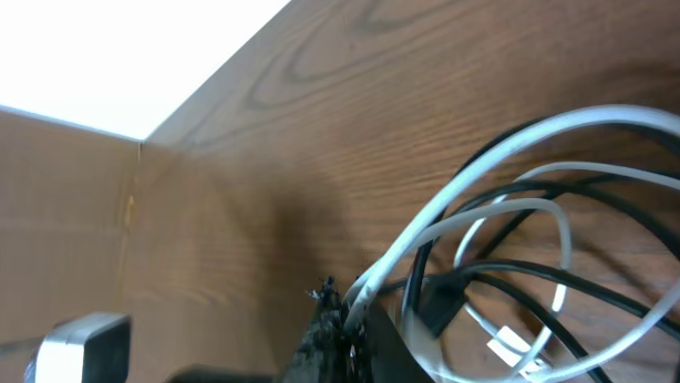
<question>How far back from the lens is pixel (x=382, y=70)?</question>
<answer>28.9 cm</answer>
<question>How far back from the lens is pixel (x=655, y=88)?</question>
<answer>15.9 cm</answer>
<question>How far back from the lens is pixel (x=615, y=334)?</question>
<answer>15.5 cm</answer>
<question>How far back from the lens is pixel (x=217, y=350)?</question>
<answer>40.8 cm</answer>
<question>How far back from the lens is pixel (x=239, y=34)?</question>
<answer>48.4 cm</answer>
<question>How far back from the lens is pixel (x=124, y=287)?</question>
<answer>74.8 cm</answer>
